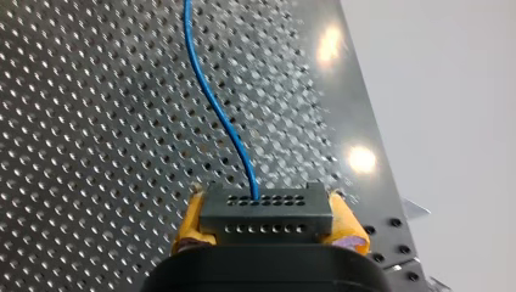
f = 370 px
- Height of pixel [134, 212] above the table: 0.0cm.
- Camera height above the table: 39.8cm.
